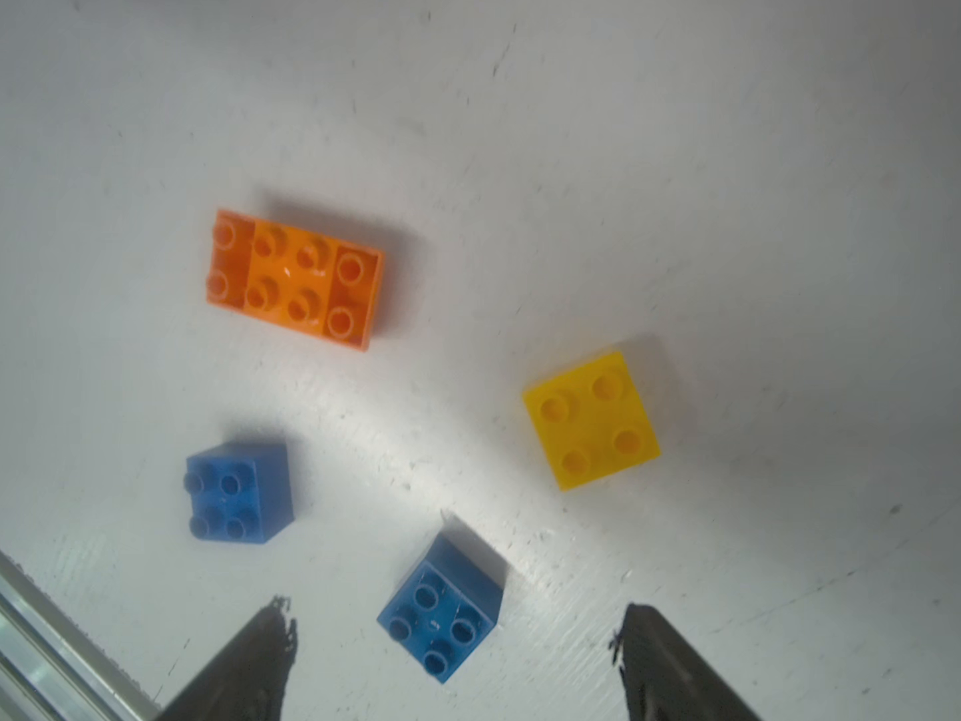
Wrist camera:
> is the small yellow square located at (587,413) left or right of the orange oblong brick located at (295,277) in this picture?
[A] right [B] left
A
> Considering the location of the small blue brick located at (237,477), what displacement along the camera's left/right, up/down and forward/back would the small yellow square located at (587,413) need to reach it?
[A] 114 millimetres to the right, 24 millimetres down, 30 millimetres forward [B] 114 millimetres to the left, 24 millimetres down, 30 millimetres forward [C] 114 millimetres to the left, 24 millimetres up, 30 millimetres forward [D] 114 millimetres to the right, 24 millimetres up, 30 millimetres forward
B
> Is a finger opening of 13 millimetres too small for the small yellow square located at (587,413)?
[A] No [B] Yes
B
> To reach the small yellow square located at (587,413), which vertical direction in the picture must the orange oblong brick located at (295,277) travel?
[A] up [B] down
B
